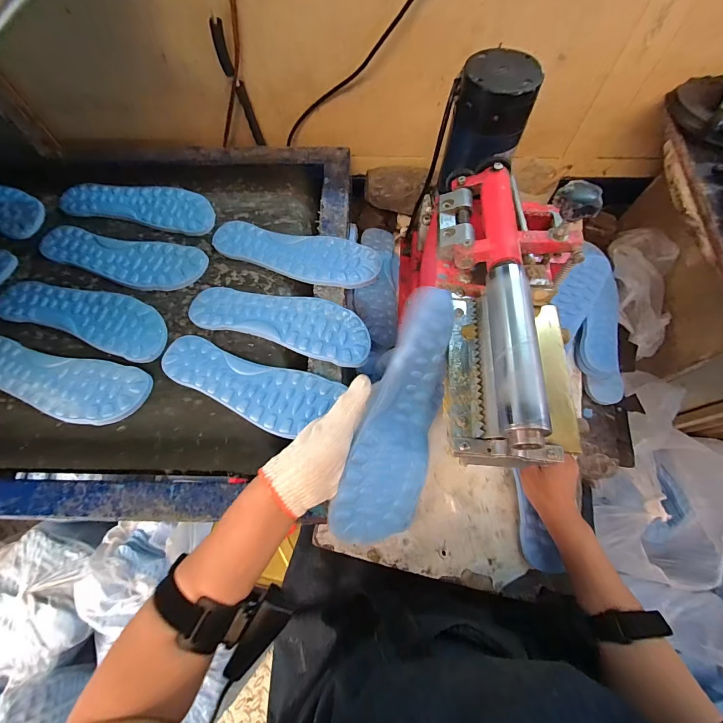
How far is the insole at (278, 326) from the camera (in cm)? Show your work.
Edge pixels: (196, 296), (370, 344)
Actual span ≈ 24.2 cm
Apparent span = √((370 - 196)² + (344 - 296)²) = 180 px
Focal length ≈ 350 px
Depth = focal length × actual span / apparent span = 350 × 24.2 / 180 = 47.1 cm
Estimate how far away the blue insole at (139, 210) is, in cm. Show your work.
Edge pixels: (62, 194), (215, 220)
Actual span ≈ 25.0 cm
Apparent span = √((215 - 62)² + (220 - 194)²) = 155 px
Depth = focal length × actual span / apparent span = 350 × 25.0 / 155 = 56.5 cm
